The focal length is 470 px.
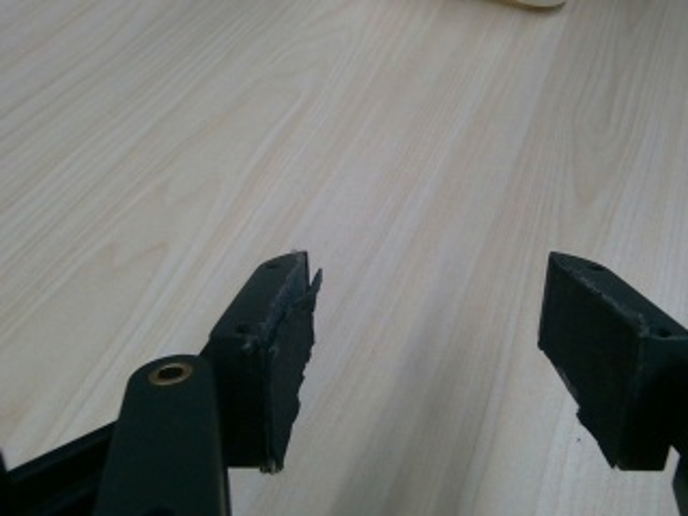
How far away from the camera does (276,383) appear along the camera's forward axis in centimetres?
7.7

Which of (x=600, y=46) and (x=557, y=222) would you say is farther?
(x=600, y=46)

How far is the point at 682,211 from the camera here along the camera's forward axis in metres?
0.203

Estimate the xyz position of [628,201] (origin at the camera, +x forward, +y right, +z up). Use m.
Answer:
(0.209, 0.135, 0.027)

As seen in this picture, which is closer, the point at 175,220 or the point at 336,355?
the point at 336,355

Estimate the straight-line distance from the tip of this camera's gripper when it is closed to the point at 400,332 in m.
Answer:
0.075

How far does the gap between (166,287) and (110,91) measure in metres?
0.142

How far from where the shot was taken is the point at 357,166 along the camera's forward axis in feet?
0.765

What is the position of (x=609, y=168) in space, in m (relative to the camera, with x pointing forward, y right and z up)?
(0.221, 0.132, 0.045)

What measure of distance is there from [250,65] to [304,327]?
9.13 inches

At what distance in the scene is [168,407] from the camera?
0.208ft

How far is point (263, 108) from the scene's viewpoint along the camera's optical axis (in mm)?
261

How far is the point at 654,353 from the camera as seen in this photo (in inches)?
2.60

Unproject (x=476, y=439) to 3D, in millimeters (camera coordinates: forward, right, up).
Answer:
(159, 46, -64)

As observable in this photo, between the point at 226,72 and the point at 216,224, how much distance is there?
112mm

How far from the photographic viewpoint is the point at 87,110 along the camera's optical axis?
270 mm

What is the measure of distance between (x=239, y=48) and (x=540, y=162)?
0.193 metres

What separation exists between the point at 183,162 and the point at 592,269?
207 millimetres

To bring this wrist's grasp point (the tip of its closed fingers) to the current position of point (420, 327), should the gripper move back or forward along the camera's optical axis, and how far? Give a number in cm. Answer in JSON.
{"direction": "forward", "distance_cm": 7.2}

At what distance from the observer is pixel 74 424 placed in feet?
0.577

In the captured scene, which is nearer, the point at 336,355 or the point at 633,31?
the point at 336,355

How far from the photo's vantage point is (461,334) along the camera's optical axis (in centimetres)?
18.1

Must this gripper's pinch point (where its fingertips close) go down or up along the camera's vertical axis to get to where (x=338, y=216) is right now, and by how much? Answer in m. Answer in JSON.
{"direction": "up", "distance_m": 0.027}

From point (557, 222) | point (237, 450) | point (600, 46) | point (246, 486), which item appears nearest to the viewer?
point (237, 450)

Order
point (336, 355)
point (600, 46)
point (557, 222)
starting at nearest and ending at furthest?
point (336, 355)
point (557, 222)
point (600, 46)

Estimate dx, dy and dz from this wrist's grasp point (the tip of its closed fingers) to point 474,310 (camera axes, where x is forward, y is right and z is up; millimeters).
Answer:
(74, 33, -14)

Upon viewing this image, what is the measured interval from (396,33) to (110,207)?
7.68 inches
